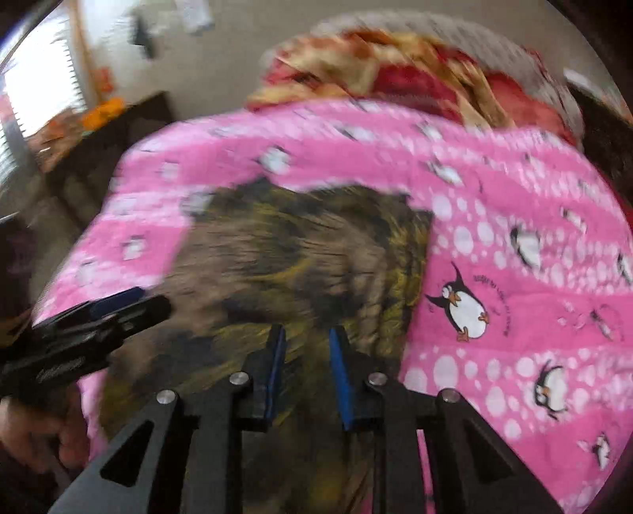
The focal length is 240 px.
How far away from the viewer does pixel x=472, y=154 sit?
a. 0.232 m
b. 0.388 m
a
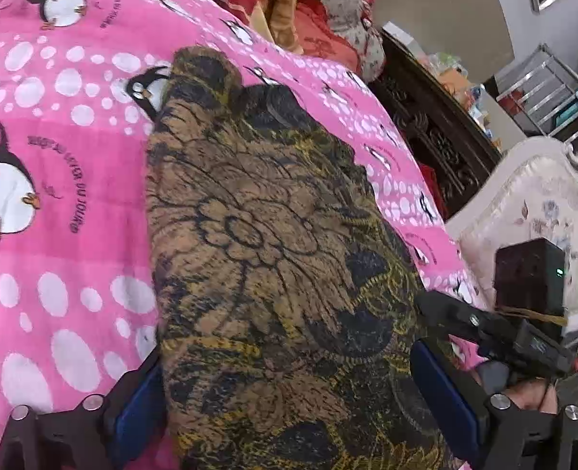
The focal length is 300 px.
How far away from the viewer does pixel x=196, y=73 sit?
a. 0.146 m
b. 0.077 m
a
